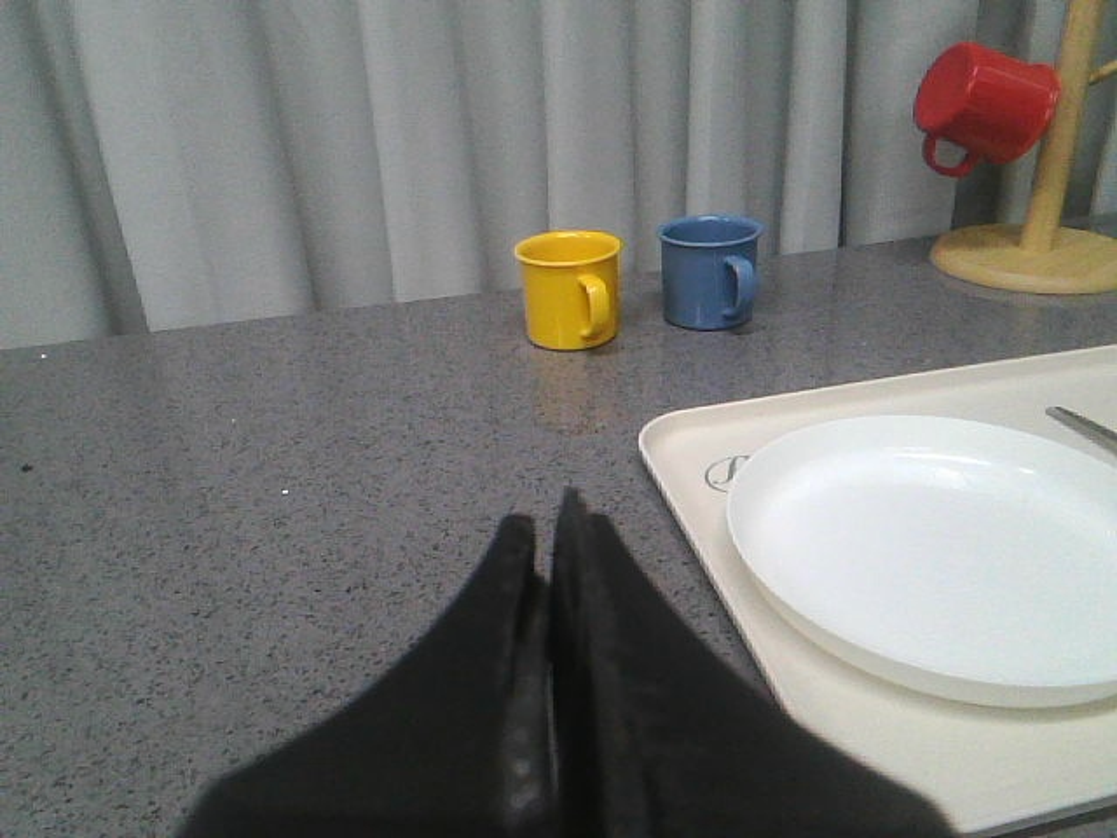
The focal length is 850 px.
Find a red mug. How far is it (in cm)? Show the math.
Location: (983, 100)
Endpoints: (916, 95), (1042, 133)
Apparent size = sqrt((1042 - 916)^2 + (133 - 95)^2) = 132 px
Physical size ≈ 9.3 cm
Depth = focal length * physical size / apparent size = 850 * 9.3 / 132 = 59.9 cm
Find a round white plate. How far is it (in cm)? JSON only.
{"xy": [939, 550], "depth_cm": 37.9}
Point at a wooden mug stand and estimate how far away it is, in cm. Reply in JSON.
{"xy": [1037, 257], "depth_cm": 69.6}
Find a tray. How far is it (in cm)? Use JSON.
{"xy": [999, 769], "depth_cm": 28.0}
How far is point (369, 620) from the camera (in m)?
0.37
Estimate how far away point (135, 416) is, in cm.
56.2
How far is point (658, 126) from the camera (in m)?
0.73
